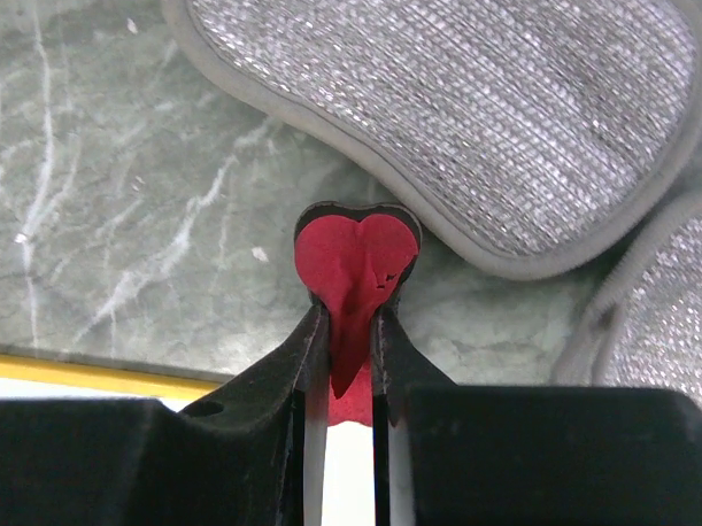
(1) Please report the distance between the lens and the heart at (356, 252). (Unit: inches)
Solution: 5.1
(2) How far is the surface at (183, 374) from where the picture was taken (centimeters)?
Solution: 17.2
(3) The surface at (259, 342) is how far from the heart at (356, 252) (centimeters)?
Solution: 5.9
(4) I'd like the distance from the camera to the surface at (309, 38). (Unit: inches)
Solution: 5.2
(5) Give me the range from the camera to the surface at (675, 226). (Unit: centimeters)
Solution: 13.9
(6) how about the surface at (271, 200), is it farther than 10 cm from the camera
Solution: yes
